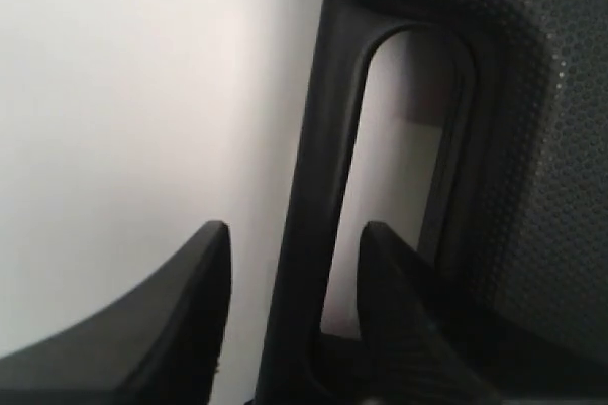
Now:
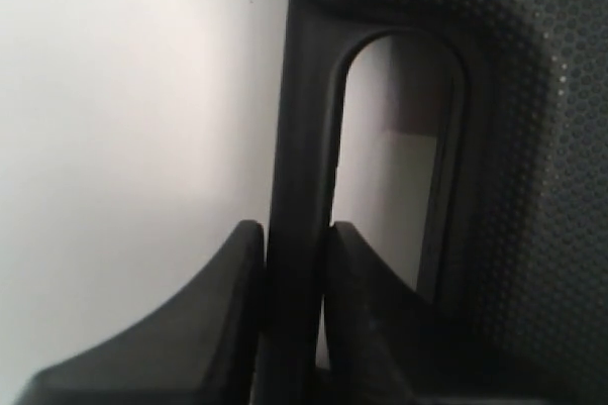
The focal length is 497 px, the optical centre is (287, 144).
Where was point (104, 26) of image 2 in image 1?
[142, 7]
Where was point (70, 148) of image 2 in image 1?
[102, 118]
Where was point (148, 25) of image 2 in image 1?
[184, 9]
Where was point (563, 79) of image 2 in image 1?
[561, 74]
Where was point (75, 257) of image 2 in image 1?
[99, 219]
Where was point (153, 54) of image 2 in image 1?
[185, 35]
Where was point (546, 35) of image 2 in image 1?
[549, 36]
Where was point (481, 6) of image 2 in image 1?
[496, 9]
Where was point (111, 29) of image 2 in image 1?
[149, 10]
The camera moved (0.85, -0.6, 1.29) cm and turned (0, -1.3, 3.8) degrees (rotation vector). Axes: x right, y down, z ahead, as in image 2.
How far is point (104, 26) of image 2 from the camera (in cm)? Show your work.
Same point in image 1: (142, 7)
Lens distortion: small
With the camera's turn undone = (142, 7) rotated by (0, 1.3, -3.8) degrees = (145, 17)
Shift in x = 145 - 104 = 41 px
Pixels from centre = 145 - 287 = -142 px
Depth = (focal length * move right - pixels from centre * move ahead) / shift = (497 * 0.85 - (-142) * 1.29) / 41 = (422.45 - (-183.18)) / 41 = 605.63 / 41 = 14.8 cm
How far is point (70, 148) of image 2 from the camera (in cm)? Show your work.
Same point in image 1: (102, 118)
Lens distortion: small
With the camera's turn undone = (102, 118) rotated by (0, 1.3, -3.8) degrees = (113, 130)
Shift in x = 113 - 70 = 43 px
Pixels from centre = 113 - 287 = -174 px
Depth = (focal length * move right - pixels from centre * move ahead) / shift = (497 * 0.85 - (-174) * 1.29) / 43 = (422.45 - (-224.46)) / 43 = 646.91 / 43 = 15.0 cm
